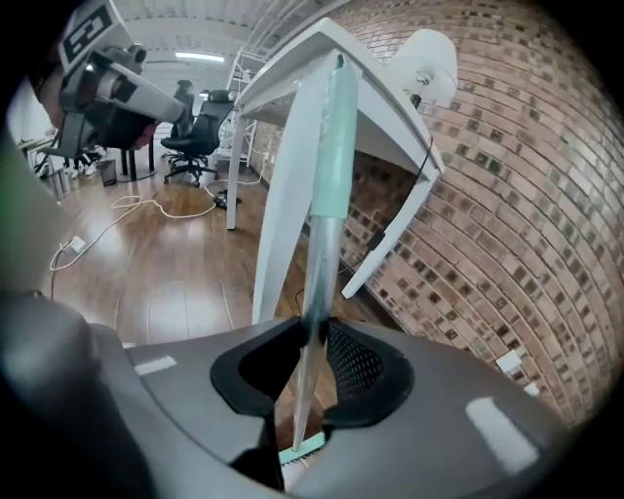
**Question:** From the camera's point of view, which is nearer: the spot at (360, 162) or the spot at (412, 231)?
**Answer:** The closer one is the spot at (412, 231).

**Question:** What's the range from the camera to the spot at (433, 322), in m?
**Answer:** Roughly 0.499 metres from the viewpoint.

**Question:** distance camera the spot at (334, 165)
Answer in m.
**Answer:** 0.080 metres or so.

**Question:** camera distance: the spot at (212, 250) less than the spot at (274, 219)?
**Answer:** No.

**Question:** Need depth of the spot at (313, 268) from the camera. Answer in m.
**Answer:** The depth is 0.094 metres.

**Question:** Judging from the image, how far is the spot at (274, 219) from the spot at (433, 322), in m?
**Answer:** ~0.752 metres

